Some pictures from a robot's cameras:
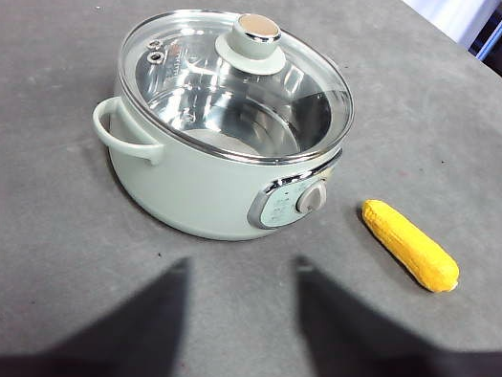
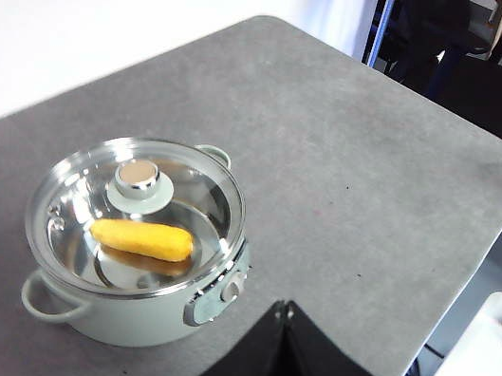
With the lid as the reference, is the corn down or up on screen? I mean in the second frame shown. down
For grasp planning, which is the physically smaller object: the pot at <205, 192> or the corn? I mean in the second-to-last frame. corn
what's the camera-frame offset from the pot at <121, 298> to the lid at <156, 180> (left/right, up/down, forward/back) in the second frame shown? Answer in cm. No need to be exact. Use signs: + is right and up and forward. +3, +12, +3
